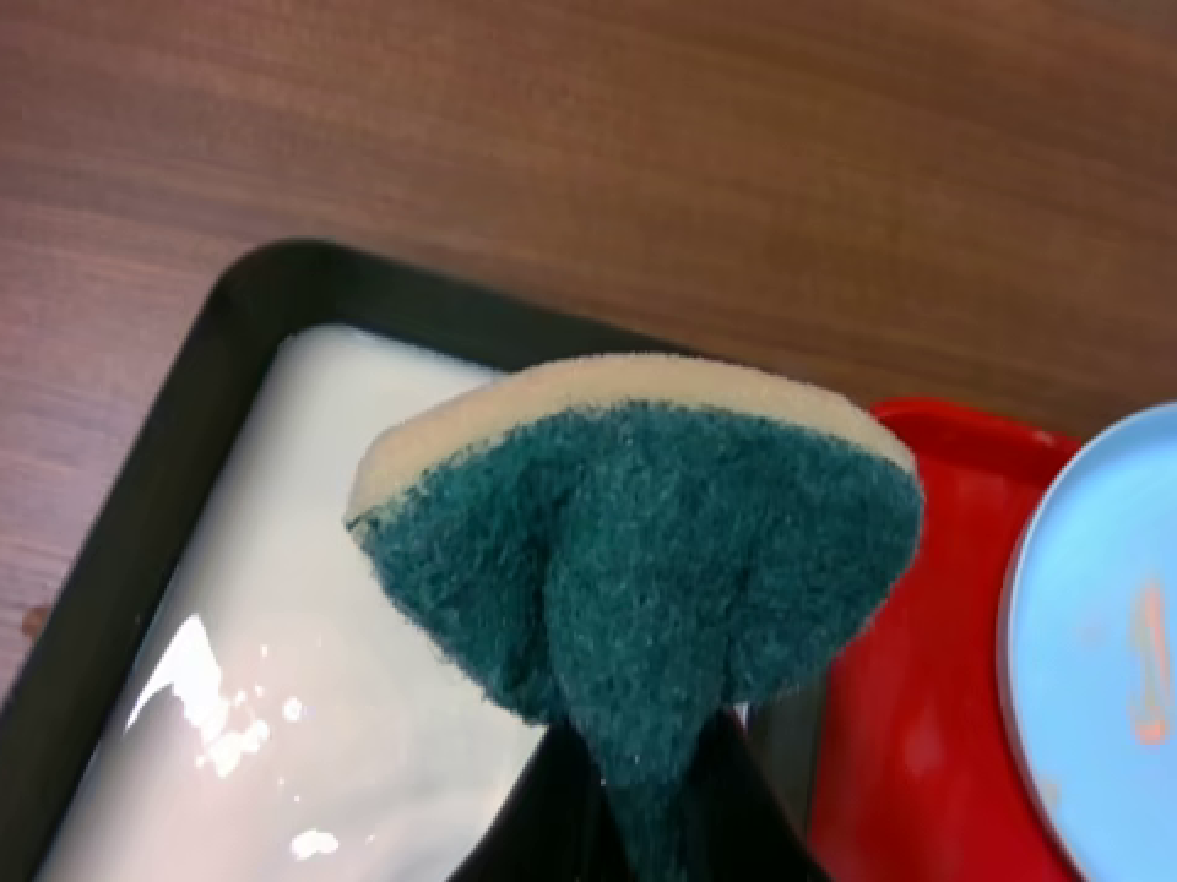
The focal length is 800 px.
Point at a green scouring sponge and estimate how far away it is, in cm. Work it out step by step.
Position in the image: (636, 523)
Edge pixels: (496, 702), (741, 368)
Size in the image = √((741 − 496)² + (702 − 368)²) = 414 px
True size ≈ 4.2 cm
Distance from the camera = focal length × true size / size in the image = 800 × 4.2 / 414 = 8.1 cm
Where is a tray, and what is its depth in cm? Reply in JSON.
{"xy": [925, 817], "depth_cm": 24.2}
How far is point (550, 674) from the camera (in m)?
0.08
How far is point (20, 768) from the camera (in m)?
0.18
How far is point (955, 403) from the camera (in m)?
0.30
